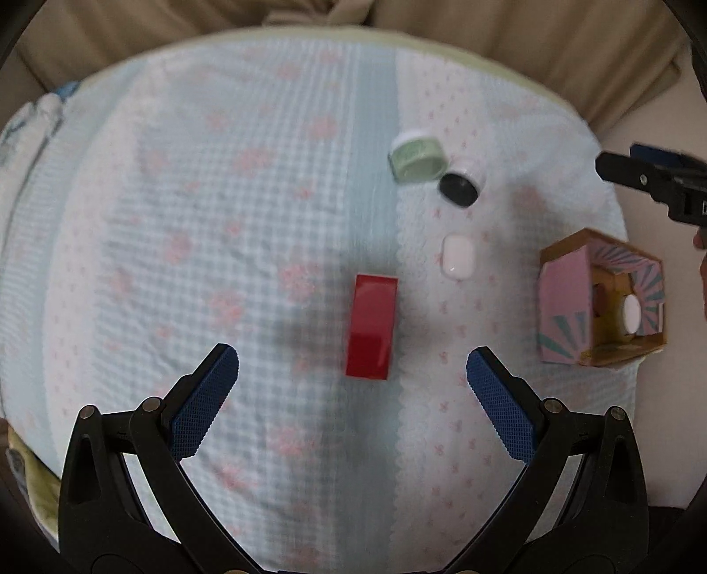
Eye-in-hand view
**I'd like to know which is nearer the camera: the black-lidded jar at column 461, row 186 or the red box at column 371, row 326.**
red box

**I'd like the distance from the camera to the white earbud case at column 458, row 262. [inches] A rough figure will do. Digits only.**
14

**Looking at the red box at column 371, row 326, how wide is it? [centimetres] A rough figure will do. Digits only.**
5

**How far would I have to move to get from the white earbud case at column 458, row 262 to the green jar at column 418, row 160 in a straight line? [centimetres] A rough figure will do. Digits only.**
14

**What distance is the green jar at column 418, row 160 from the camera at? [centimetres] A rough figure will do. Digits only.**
31

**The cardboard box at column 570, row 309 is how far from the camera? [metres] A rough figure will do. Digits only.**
0.28

